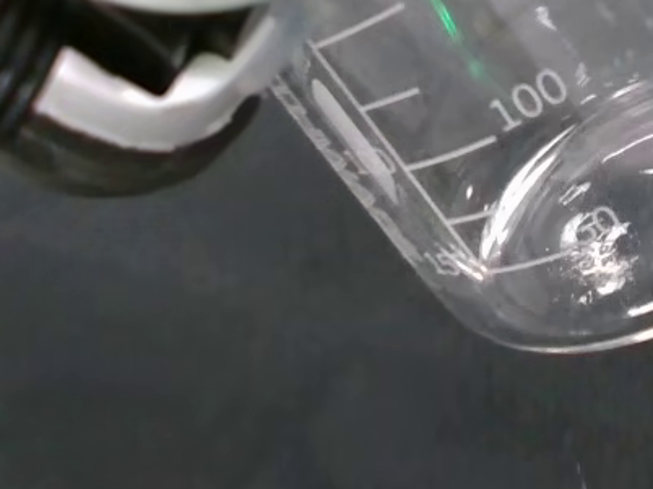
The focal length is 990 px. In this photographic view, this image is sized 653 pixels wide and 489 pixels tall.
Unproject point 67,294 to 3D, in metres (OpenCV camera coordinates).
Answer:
(-0.075, 0.015, 0.295)

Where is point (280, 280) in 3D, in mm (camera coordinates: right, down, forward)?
(-13, 10, 279)

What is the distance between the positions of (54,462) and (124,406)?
21mm

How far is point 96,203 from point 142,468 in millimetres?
100

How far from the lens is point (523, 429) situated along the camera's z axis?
0.757ft

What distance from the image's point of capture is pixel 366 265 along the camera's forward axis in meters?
0.275

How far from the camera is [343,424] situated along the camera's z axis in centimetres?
24.3

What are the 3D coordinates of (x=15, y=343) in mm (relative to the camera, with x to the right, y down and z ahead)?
(-87, 28, 287)

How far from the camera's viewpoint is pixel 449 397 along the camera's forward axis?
0.791 feet

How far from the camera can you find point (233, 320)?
0.898ft

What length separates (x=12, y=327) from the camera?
292mm

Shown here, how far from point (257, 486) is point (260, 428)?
16 millimetres

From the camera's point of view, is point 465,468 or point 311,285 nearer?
point 465,468

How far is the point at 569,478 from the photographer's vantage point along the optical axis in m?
0.220

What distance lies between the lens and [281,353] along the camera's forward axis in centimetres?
26.2

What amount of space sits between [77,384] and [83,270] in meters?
0.041

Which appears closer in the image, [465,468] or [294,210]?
[465,468]

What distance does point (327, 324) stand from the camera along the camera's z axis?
0.870 ft

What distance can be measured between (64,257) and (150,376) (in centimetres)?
5.8

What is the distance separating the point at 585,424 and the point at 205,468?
0.301 ft
